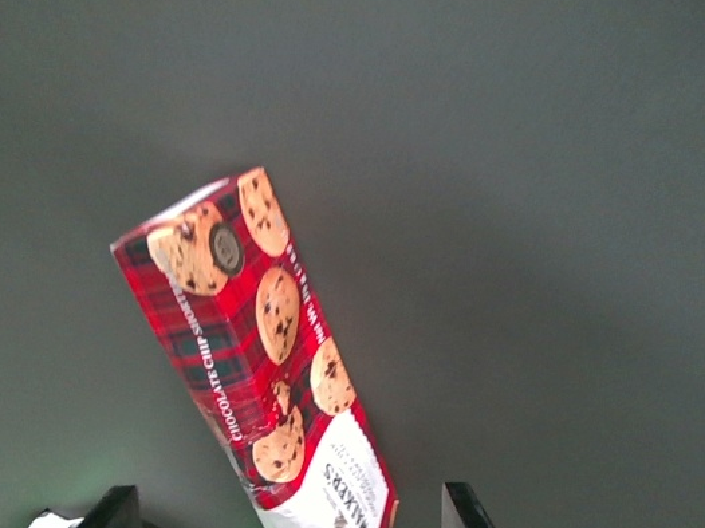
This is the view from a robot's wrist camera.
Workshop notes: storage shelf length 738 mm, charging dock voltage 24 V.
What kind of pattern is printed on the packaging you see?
It has a red and dark plaid pattern with pictures of chocolate chip cookies.

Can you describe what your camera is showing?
A red plaid box of chocolate chip shortbread cookies is tilted against a plain grey background, with dark gripper tips at the bottom edge.

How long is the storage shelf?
The storage shelf is 738 mm long.

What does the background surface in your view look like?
It is a plain, dark grey surface with a soft shadow on it.

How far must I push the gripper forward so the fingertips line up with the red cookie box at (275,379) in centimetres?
9.2

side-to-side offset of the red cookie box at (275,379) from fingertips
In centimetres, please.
left 1.2

